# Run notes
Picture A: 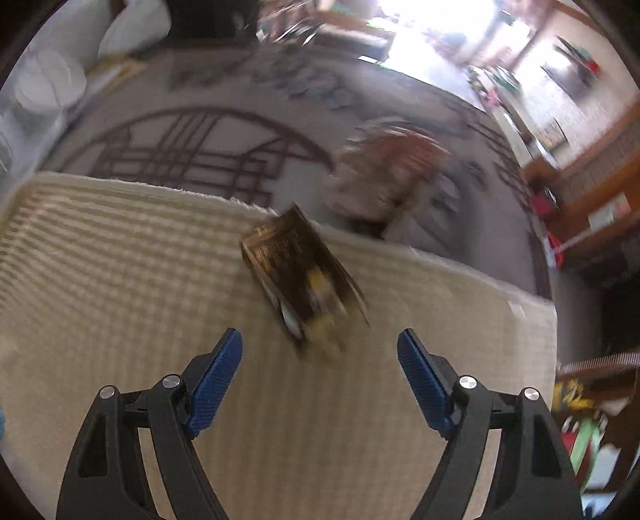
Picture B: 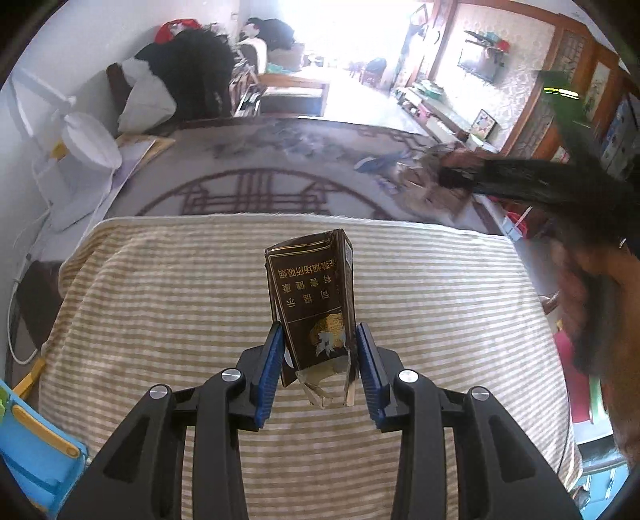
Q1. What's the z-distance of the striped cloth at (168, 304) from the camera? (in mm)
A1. About 214 mm.

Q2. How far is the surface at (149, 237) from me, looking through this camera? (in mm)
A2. About 252 mm.

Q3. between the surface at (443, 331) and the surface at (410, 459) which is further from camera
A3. The surface at (443, 331).

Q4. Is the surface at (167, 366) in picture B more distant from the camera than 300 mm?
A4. Nope.

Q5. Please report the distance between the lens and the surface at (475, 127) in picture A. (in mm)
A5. About 298 mm.

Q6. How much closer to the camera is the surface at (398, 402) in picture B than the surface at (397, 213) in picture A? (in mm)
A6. 89 mm.

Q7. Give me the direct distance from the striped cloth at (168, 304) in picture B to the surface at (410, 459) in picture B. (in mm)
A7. About 244 mm.

